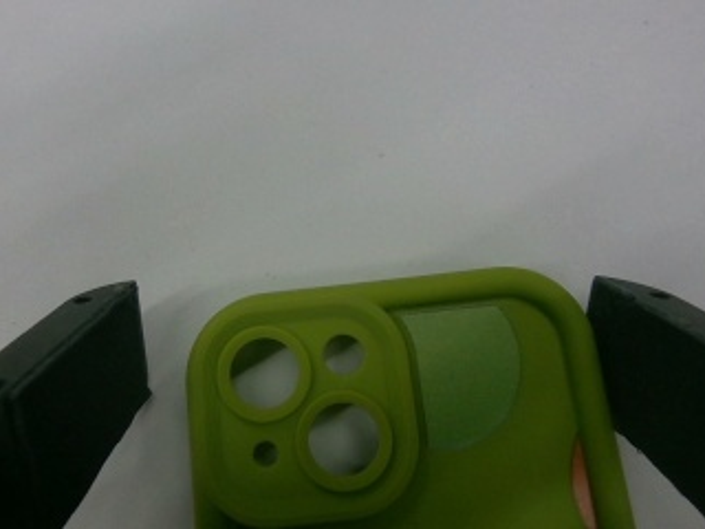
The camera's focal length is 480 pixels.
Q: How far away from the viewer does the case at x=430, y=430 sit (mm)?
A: 89 millimetres
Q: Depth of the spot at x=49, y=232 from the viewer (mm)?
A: 103 millimetres
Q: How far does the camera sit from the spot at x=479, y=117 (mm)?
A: 114 millimetres
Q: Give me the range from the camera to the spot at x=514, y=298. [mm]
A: 94 millimetres
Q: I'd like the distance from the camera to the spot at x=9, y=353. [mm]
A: 61 millimetres
